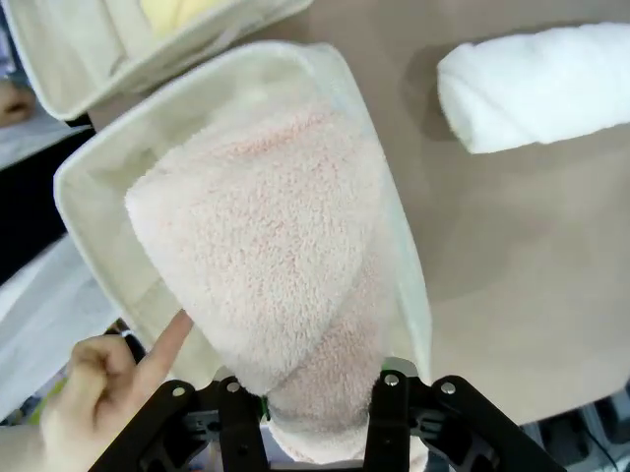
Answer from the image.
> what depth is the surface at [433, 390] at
Estimated at 10.8 cm.
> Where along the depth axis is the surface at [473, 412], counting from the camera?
About 9.3 cm.
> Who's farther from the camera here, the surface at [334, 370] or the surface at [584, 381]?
Probably the surface at [584, 381].
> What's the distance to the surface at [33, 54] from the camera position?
Depth: 19.8 cm.
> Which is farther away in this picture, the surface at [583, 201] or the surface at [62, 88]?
I think the surface at [583, 201].
